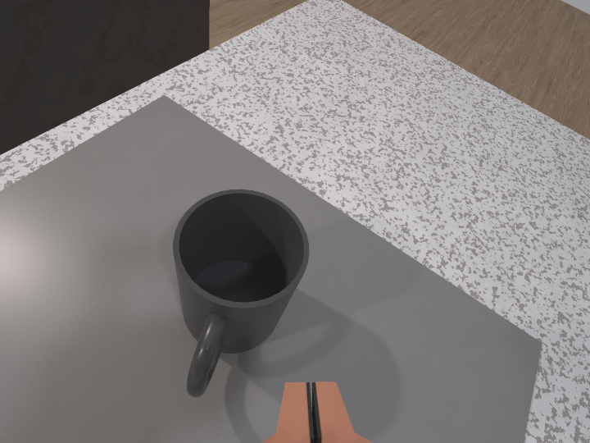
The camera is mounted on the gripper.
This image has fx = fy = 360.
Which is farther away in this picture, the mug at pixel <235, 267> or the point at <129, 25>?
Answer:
The point at <129, 25>.
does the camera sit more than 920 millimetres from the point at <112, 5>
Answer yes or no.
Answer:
No.
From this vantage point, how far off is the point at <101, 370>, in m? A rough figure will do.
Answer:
0.23 metres.
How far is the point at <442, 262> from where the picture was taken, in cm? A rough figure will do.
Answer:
34 centimetres.
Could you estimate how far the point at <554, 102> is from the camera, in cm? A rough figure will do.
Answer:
228 centimetres.
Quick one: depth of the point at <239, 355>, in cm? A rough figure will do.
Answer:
25 centimetres.
